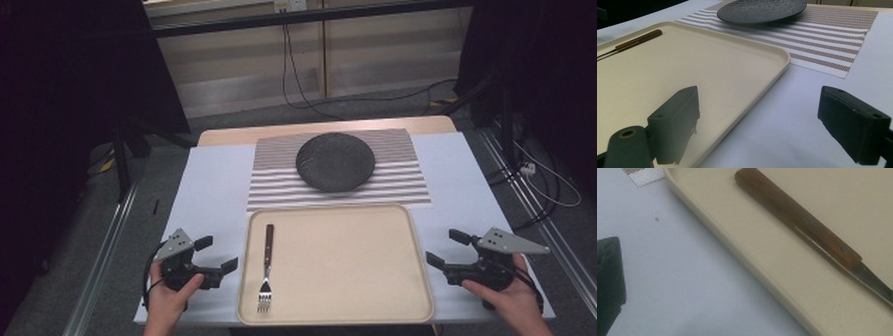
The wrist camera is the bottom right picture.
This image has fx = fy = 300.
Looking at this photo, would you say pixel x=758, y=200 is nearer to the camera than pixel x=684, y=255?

no

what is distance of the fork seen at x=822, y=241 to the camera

approx. 18.1 cm

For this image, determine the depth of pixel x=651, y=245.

approx. 16.7 cm

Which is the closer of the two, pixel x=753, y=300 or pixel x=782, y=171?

pixel x=753, y=300

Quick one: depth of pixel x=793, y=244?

approx. 18.5 cm

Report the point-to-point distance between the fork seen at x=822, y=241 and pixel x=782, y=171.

approx. 7.8 cm

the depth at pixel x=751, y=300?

approx. 15.7 cm

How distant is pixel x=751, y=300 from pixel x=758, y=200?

approx. 7.7 cm

